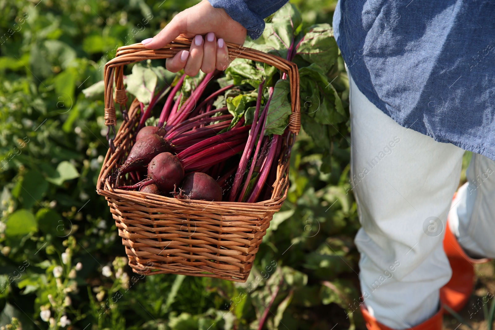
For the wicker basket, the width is 9 in.
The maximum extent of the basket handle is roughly 10 in.
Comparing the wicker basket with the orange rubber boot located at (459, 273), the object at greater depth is the orange rubber boot.
